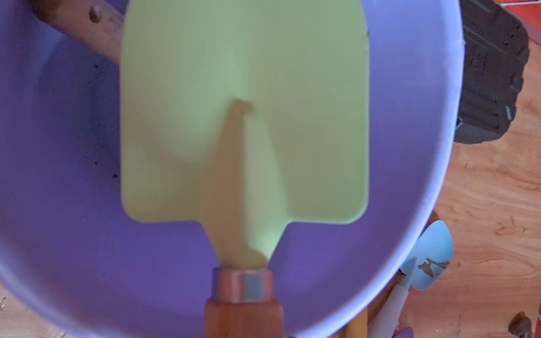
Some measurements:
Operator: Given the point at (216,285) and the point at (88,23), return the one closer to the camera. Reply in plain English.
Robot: Going with the point at (216,285).
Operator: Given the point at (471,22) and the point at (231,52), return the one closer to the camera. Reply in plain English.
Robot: Going with the point at (231,52).
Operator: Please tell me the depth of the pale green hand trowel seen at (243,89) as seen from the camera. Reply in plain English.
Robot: I'd say 0.088 m.
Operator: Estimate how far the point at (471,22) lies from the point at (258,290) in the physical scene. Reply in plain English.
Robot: roughly 0.384 m
